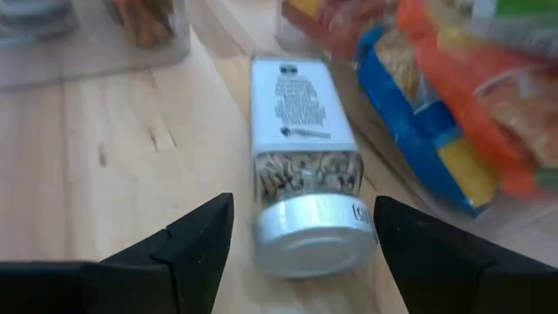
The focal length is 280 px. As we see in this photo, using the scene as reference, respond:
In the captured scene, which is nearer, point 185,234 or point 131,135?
point 185,234

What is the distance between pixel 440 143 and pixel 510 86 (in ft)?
0.115

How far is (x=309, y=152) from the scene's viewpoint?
0.101 meters

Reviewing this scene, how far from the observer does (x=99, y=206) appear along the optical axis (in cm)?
12.9

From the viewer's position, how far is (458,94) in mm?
124

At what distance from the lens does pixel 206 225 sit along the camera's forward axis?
7.6 centimetres

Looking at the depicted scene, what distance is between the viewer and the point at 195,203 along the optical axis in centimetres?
13.5

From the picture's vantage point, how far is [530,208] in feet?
0.412

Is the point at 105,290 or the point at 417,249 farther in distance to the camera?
the point at 417,249

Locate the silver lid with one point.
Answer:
(311,231)

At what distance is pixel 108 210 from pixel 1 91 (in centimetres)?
12.3

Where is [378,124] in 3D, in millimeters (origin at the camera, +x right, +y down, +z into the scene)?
(64, -22, 183)

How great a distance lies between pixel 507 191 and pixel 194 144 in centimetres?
15.3

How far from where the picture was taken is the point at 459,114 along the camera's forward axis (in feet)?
0.417

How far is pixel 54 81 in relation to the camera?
18.4 centimetres

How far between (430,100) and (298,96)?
66 mm

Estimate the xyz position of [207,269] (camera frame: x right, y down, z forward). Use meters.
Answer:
(-0.020, 0.031, 0.078)

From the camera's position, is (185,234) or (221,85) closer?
(185,234)
